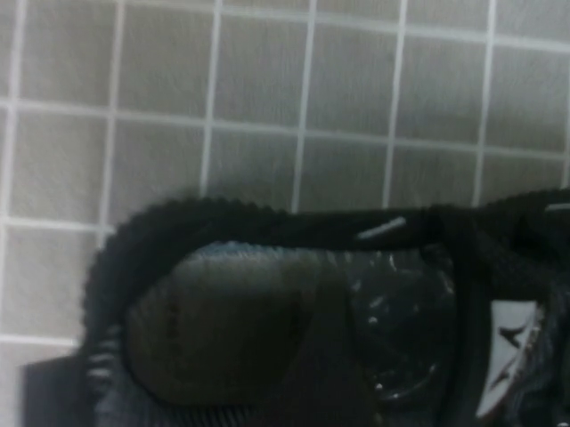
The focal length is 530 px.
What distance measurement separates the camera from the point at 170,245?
0.714ft

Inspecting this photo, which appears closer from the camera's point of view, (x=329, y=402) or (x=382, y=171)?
(x=329, y=402)

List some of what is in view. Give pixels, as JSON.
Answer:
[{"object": "white tongue label", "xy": [512, 357]}]

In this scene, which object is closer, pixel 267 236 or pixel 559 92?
pixel 267 236

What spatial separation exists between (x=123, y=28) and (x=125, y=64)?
0.048 ft

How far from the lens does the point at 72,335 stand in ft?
0.723

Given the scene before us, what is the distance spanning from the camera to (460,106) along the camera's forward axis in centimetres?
23.3

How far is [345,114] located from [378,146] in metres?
0.020

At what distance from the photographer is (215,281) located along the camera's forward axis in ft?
0.730

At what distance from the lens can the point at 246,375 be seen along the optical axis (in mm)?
221

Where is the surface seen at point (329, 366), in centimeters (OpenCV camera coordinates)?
(0.7, 2.1, 7.5)

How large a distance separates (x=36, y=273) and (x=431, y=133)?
0.574 ft

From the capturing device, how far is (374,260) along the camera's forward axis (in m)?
0.222

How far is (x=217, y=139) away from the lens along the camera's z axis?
0.225 meters

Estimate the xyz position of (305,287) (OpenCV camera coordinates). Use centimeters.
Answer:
(1.2, 2.9, 22.5)

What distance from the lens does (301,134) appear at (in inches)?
8.95

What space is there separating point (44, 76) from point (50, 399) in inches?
5.19

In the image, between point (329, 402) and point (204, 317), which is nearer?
point (329, 402)
